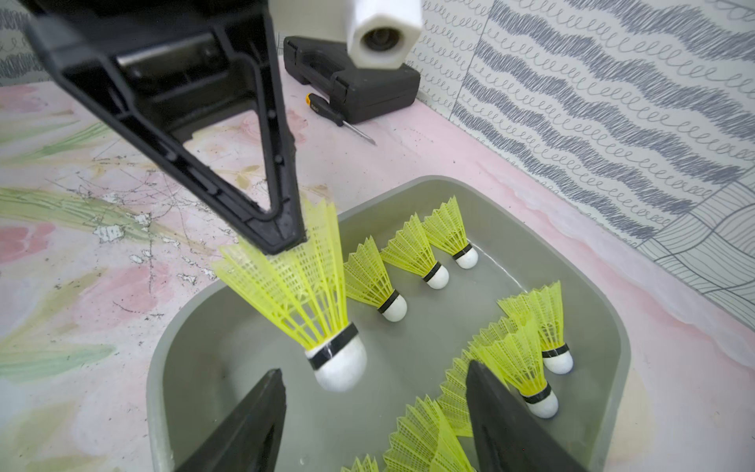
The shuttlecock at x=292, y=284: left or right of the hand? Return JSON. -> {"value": "left"}
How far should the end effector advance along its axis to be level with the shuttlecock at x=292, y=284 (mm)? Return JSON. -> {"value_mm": 28}
